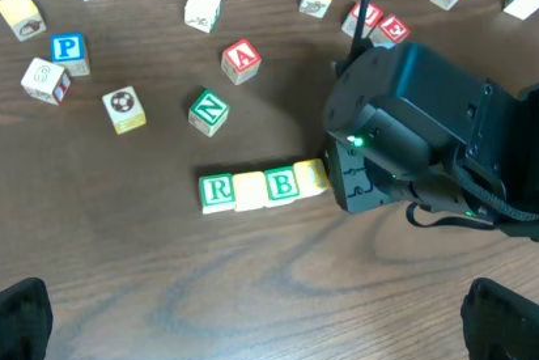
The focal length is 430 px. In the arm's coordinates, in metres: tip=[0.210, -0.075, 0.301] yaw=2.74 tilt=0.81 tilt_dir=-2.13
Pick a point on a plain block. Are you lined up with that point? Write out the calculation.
Plain block: pixel (123, 105)
Going straight down, the gripper lands at: (192, 303)
Offset right in the picture ≈ -0.076 m
Offset up in the picture ≈ 0.175 m
Picture right, in the arm's axes = (cos(yaw), sin(yaw)) = (cos(2.74), sin(2.74)) = (-0.920, 0.391)
Picture up, in the arm's axes = (-sin(yaw), cos(yaw)) = (-0.391, -0.920)
Move = offset right · picture right + offset up · picture up = -0.076 · (-0.920, 0.391) + 0.175 · (-0.391, -0.920) = (0.001, -0.191) m
Goal = tip + move = (0.210, -0.075) + (0.001, -0.191) = (0.211, -0.266) m
Distance to move = √(0.001² + (-0.191)²) = 0.191 m
Lined up (within 0.02 m)? 0.191 ≥ 0.02, so no
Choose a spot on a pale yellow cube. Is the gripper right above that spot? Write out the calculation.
Pale yellow cube: pixel (312, 180)
Going straight down, the gripper lands at: (192, 303)
Offset right in the picture ≈ 0.106 m
Offset up in the picture ≈ 0.113 m
Picture right, in the arm's axes = (cos(yaw), sin(yaw)) = (cos(2.74), sin(2.74)) = (-0.920, 0.391)
Picture up, in the arm's axes = (-sin(yaw), cos(yaw)) = (-0.391, -0.920)
Move = offset right · picture right + offset up · picture up = 0.106 · (-0.920, 0.391) + 0.113 · (-0.391, -0.920) = (-0.142, -0.063) m
Goal = tip + move = (0.210, -0.075) + (-0.142, -0.063) = (0.068, -0.138) m
Distance to move = √((-0.142)² + (-0.063)²) = 0.155 m
Lined up (within 0.02 m)? 0.155 ≥ 0.02, so no
